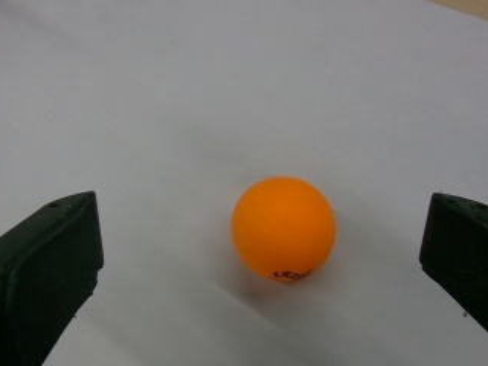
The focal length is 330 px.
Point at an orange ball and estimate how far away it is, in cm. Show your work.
Location: (284, 229)
Opposite edges: (231, 229), (334, 229)
Size in pixels = 334 - 231 = 103 px
Real size ≈ 3.8 cm
Distance from the camera = focal length * real size / size in pixels = 330 * 3.8 / 103 = 12.2 cm
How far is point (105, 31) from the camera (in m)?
0.213
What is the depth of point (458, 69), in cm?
20.0
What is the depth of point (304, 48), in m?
0.207
